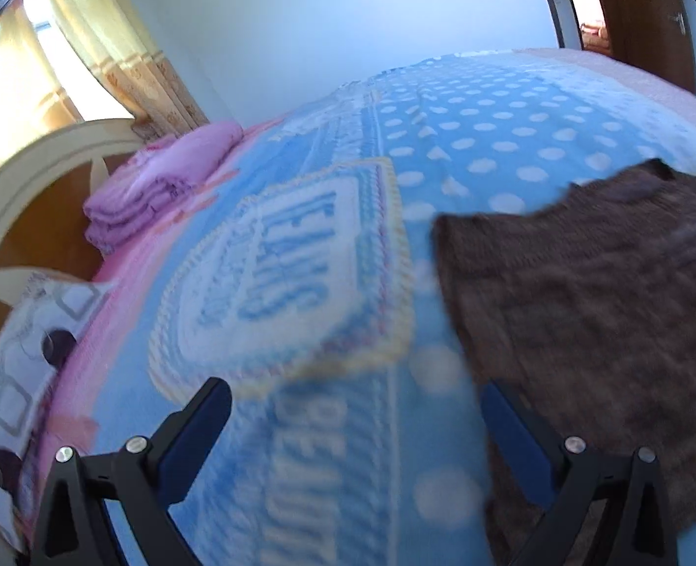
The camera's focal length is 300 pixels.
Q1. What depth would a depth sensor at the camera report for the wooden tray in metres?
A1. Not found

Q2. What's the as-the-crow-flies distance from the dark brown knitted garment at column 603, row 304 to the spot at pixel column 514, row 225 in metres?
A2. 0.092

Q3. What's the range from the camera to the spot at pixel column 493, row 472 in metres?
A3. 0.104

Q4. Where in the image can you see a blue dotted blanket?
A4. column 485, row 122

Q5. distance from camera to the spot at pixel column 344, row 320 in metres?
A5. 0.205

